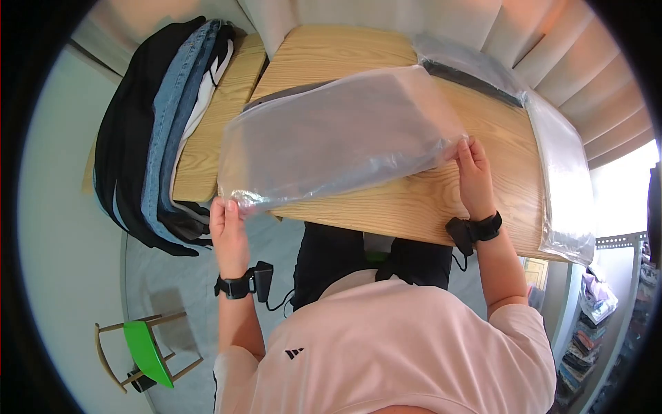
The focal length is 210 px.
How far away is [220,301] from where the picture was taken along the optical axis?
0.289m

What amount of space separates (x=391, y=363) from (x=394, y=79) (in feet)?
1.332

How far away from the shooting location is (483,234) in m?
0.285

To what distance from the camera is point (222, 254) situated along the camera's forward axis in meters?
0.277

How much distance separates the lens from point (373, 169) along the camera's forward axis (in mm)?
288

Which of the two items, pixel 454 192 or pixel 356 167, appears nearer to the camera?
pixel 356 167

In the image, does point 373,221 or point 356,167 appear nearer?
point 356,167

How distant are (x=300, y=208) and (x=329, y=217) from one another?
0.175 ft

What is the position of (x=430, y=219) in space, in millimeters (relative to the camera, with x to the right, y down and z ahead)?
(155, 8, 352)

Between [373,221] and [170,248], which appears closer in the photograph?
[373,221]

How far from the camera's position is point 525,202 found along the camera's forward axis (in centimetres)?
35.7

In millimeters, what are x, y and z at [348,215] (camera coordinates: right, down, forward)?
(11, 0, 362)

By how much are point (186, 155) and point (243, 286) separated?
1.169 feet

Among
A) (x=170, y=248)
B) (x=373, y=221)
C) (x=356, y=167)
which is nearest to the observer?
(x=356, y=167)

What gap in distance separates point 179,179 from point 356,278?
1.579ft

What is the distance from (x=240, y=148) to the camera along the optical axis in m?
0.300

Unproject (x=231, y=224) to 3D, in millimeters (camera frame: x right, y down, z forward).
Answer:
(-158, 14, 273)

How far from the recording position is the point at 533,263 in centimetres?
89.9

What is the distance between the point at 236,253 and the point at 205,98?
0.424 m

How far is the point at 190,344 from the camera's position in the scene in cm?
96.8

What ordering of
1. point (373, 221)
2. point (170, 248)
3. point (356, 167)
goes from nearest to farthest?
point (356, 167) → point (373, 221) → point (170, 248)

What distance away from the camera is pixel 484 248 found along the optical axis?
11.65 inches

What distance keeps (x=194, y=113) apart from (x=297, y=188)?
39.4 centimetres
